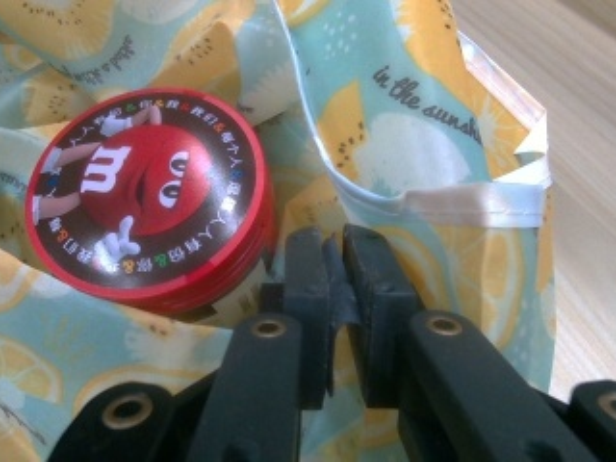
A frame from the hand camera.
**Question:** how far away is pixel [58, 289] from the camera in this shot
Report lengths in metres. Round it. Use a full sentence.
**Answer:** Pixel [58, 289] lies at roughly 0.08 m from the camera.

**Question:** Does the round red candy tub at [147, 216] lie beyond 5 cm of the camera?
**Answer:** yes

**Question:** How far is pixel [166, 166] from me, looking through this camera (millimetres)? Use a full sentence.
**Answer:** The estimated depth of pixel [166, 166] from the camera is 106 mm.

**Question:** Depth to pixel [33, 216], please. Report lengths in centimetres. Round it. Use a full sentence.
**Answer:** Pixel [33, 216] appears at a camera distance of 9 cm.

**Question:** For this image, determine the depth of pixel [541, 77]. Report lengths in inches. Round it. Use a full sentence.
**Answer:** Pixel [541, 77] lies at roughly 9 in from the camera.

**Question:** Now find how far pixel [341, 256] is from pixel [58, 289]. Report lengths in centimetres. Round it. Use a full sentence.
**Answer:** The vector from pixel [58, 289] to pixel [341, 256] has a length of 6 cm.

